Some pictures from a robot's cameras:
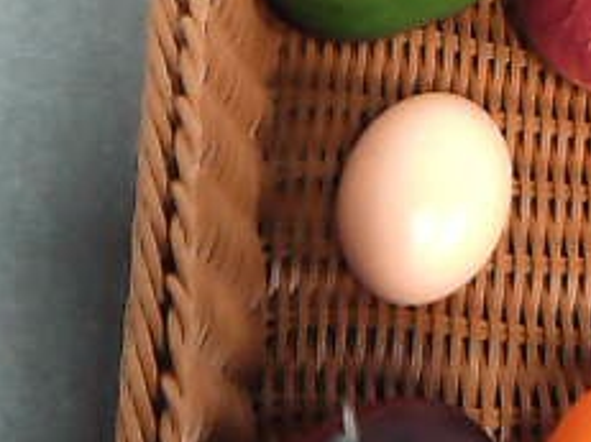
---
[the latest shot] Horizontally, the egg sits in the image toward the right.
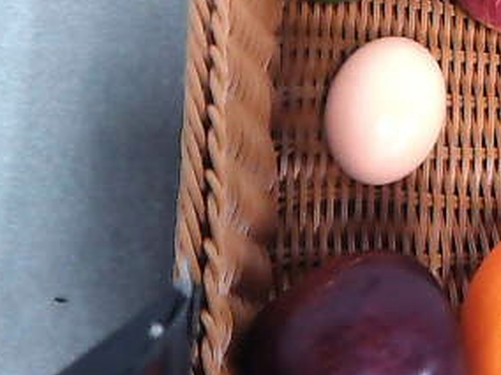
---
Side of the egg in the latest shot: right.
